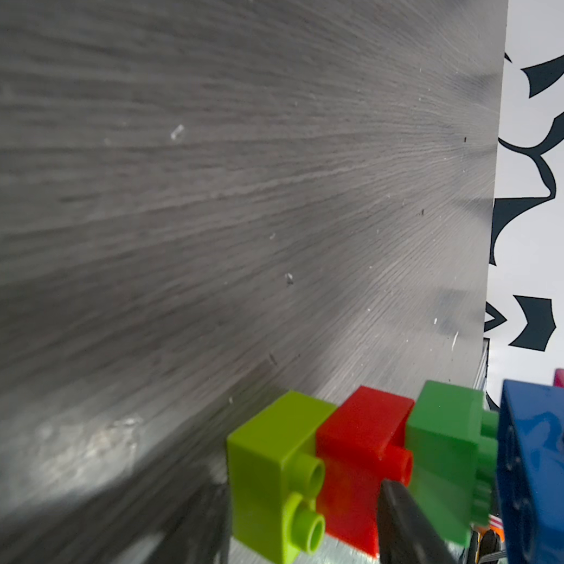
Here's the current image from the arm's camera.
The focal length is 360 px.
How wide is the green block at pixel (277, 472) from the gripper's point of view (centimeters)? About 2.4 centimeters across.
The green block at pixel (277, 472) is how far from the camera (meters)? It's roughly 0.087 meters from the lens.
